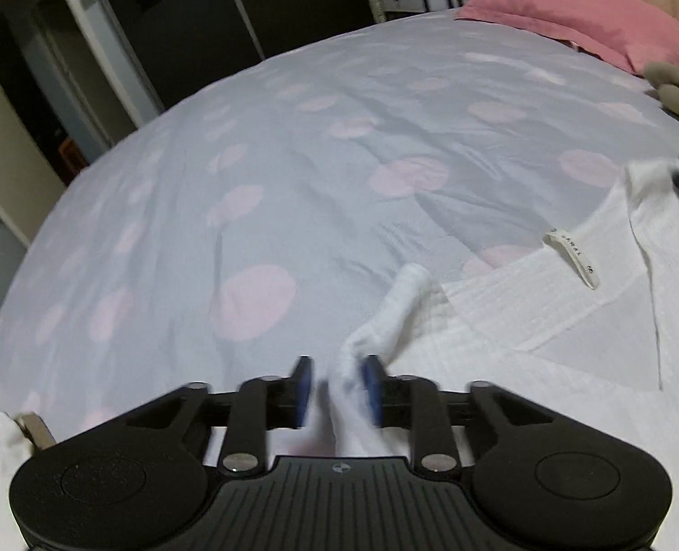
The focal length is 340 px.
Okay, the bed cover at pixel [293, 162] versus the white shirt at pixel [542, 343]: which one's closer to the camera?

white shirt

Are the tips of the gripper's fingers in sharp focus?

No, they look blurry

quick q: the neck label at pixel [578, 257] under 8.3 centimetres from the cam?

No.

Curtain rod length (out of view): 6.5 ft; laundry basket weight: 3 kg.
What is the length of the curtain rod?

6.5 ft

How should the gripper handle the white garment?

Pinch a raised fold gently and lift slowly so the cloth doesn't snag or stretch.

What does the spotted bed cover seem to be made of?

Woven fabric

